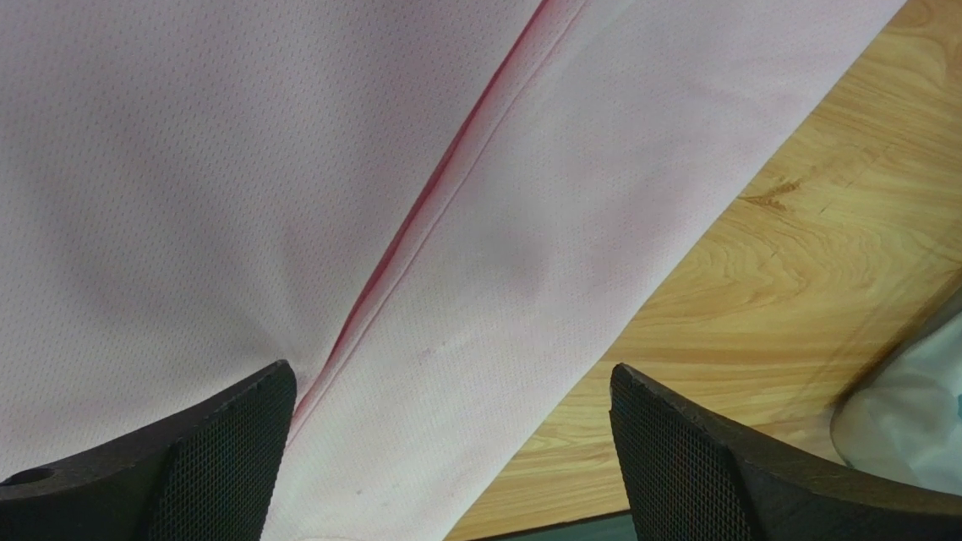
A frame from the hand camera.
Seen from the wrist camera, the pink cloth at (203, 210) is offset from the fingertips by 5.5 centimetres left.
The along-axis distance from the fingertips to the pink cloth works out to 1.3 centimetres.
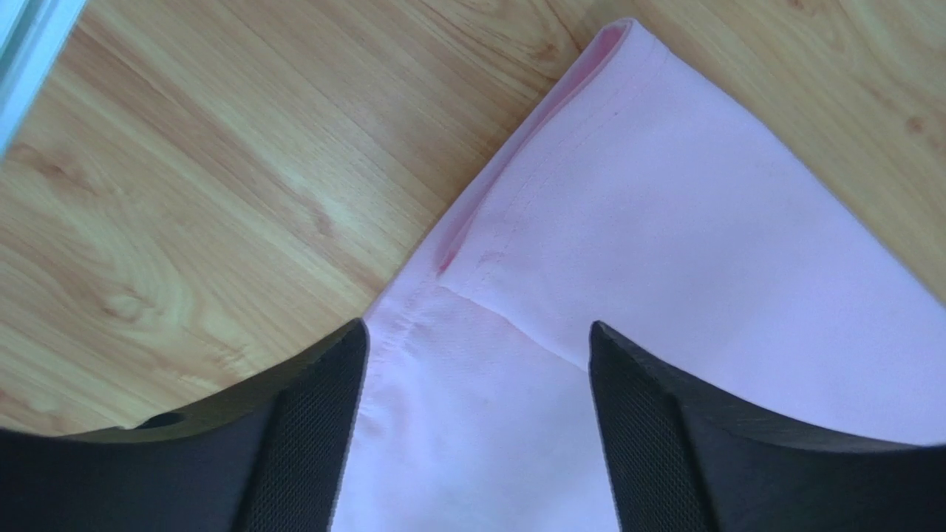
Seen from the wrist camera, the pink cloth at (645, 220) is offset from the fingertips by 7.2 centimetres right.
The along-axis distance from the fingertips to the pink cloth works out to 6.8 centimetres.
